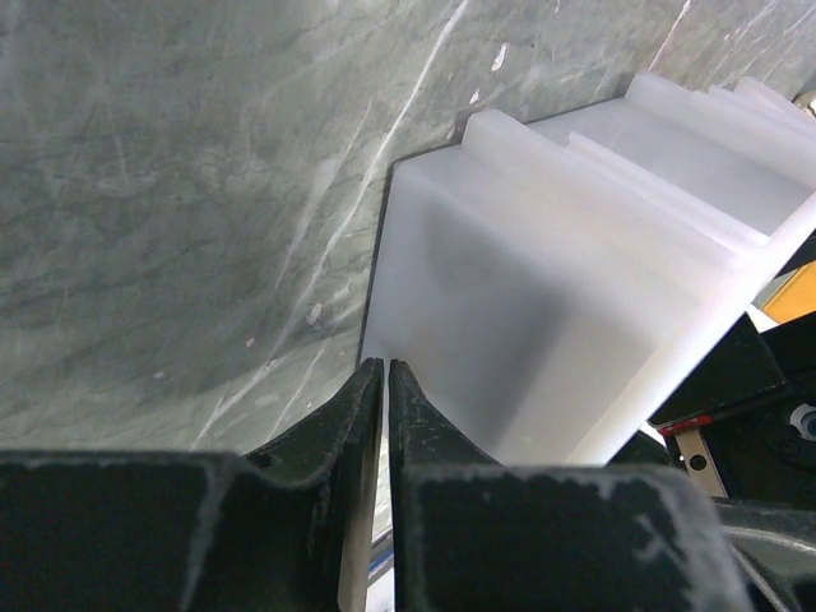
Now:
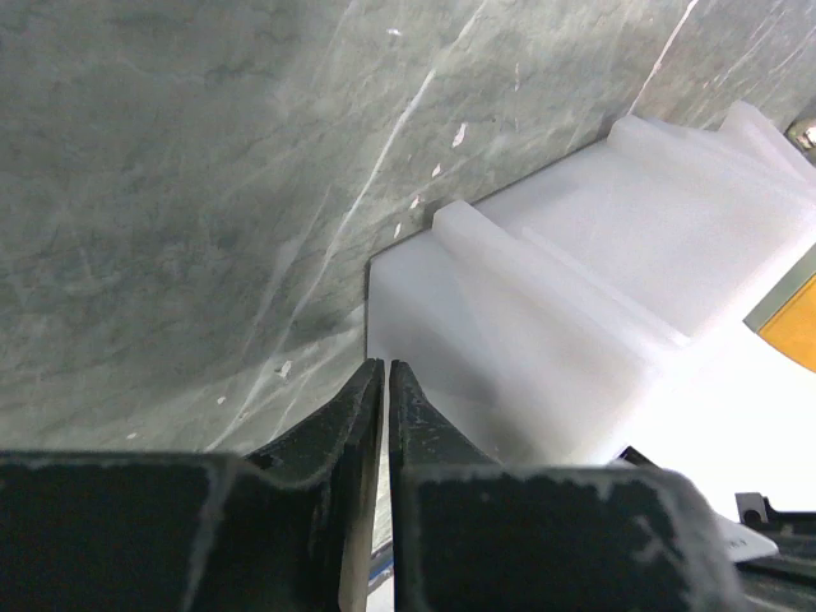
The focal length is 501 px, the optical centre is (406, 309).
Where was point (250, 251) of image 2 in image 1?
[289, 166]
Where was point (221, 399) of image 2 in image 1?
[250, 341]
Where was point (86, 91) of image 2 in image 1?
out of view
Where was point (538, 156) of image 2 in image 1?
[570, 95]
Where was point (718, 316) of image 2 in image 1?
[777, 238]
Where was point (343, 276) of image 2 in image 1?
[378, 209]
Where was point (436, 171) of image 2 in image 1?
[474, 98]
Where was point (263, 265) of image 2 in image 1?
[300, 185]
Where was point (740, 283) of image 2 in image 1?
[795, 208]
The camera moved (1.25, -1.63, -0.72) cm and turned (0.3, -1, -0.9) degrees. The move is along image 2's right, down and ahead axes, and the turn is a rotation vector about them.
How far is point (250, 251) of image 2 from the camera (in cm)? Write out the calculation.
Match in image 1: (289, 166)
Lens distortion: small
Corrected for the turn = (289, 166) rotated by (-0.3, 1, 0.9) degrees = (301, 168)
Shift in y = 168 − 251 = -83 px
Pixels from centre = 168 − 309 = -141 px
Depth = (focal length × move down − pixels from centre × move ahead) / shift = (501 × (-1.63) − (-141) × (-0.72)) / (-83) = (-816.63 − 101.52) / (-83) = -918.15 / (-83) = 11.1 cm
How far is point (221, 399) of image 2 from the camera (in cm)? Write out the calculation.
Match in image 1: (250, 341)
Lens distortion: small
Corrected for the turn = (250, 341) rotated by (-0.3, 1, 0.9) degrees = (259, 341)
Shift in y = 341 − 399 = -58 px
Pixels from centre = 341 − 309 = 32 px
Depth = (focal length × move down − pixels from centre × move ahead) / shift = (501 × (-1.63) − 32 × (-0.72)) / (-58) = (-816.63 − (-23.04)) / (-58) = -793.59 / (-58) = 13.7 cm
